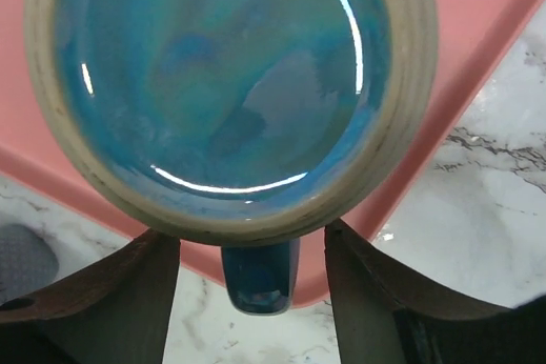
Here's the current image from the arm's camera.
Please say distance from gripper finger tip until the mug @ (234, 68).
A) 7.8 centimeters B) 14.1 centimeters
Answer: A) 7.8 centimeters
